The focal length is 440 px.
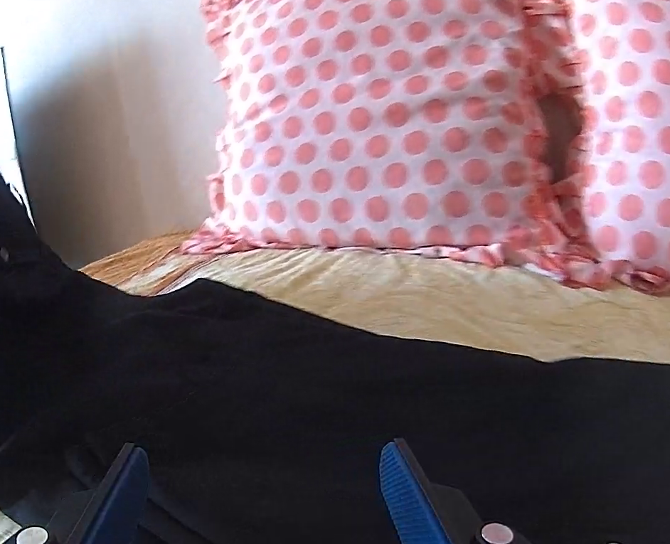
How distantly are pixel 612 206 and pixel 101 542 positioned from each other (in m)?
0.48

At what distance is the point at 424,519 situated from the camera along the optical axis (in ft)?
0.27

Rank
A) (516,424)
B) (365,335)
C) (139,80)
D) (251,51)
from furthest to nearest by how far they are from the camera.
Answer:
(139,80) > (251,51) > (365,335) > (516,424)

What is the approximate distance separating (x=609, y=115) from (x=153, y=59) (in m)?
0.72

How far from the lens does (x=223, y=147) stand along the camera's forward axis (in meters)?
0.64

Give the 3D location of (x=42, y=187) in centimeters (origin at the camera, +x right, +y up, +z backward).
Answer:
(-74.4, 25.0, -94.8)

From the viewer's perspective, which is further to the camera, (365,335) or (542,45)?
(542,45)

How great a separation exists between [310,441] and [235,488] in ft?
0.16

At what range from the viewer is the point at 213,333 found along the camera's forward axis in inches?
12.09

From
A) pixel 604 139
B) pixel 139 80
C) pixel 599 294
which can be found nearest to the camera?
pixel 599 294

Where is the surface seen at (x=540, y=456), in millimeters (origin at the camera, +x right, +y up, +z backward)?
(103, -83, -182)

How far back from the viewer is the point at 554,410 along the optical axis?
20.8 centimetres

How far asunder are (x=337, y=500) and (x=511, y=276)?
29.4 cm

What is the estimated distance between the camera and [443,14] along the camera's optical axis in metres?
0.43

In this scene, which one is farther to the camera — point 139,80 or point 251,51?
point 139,80

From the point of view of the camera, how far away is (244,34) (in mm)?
545

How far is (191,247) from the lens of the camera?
1.938ft

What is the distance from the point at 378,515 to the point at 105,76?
91.1 cm

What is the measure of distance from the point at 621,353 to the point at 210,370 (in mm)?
284

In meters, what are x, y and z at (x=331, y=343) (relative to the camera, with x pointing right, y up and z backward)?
(-0.002, -0.047, -0.286)

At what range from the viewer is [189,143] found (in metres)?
0.73

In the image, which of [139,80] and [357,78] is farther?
[139,80]

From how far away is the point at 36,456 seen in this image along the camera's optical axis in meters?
0.18
